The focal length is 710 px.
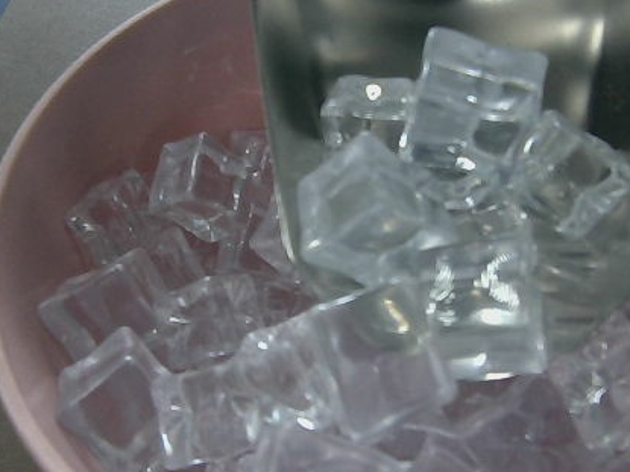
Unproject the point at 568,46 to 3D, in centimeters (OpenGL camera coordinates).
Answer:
(7.1, 5.3, -19.5)

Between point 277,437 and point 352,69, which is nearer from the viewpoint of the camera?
point 277,437

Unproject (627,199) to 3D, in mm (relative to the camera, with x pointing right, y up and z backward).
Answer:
(79, 9, -177)

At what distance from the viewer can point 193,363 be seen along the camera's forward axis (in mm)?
180

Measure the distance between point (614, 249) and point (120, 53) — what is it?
0.144 metres

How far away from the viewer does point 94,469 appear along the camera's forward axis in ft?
0.510

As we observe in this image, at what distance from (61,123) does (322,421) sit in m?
0.106

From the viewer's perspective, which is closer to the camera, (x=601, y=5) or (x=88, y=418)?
(x=88, y=418)

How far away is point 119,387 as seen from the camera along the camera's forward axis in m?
0.169

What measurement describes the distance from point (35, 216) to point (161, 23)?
0.224ft

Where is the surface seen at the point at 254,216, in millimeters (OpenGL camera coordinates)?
(-18, 6, -207)

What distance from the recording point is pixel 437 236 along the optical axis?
166mm

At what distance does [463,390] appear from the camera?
0.164m

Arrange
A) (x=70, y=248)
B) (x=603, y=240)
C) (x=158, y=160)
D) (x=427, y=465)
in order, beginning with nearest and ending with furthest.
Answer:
(x=427, y=465), (x=603, y=240), (x=70, y=248), (x=158, y=160)

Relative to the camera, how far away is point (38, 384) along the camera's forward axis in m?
0.160

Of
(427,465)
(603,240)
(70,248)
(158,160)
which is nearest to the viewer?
(427,465)

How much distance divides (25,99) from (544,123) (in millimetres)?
236

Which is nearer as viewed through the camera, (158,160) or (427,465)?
(427,465)

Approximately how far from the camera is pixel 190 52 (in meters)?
0.218

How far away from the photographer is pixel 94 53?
197 millimetres

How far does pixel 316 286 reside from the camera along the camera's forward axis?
170mm

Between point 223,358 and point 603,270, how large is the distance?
3.81 inches

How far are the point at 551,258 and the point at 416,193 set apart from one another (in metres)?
0.037
